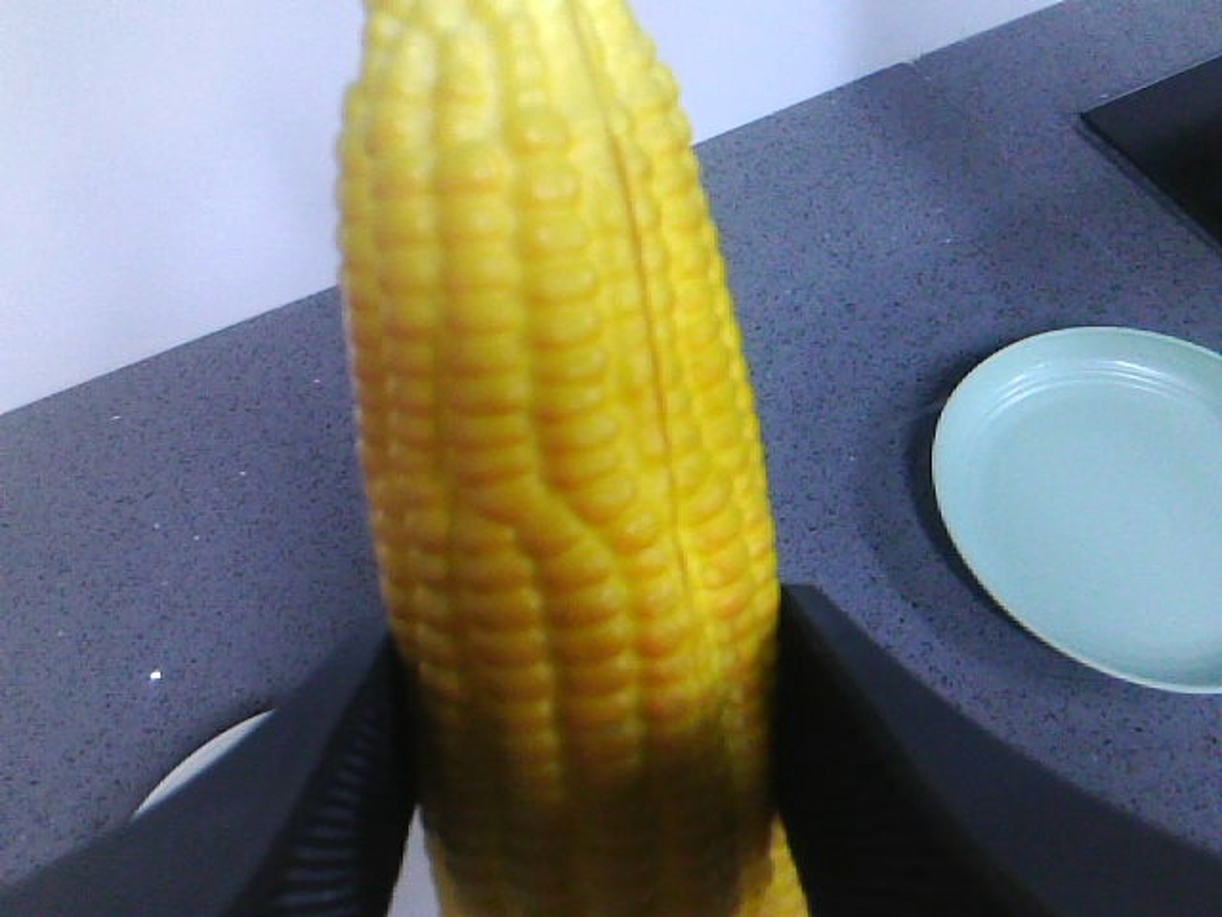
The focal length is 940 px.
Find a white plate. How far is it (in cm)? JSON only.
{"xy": [1079, 440], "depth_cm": 48.0}
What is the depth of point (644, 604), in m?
0.091
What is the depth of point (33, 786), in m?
0.433
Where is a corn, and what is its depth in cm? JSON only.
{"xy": [562, 457], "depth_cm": 8.7}
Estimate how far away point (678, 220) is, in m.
0.091
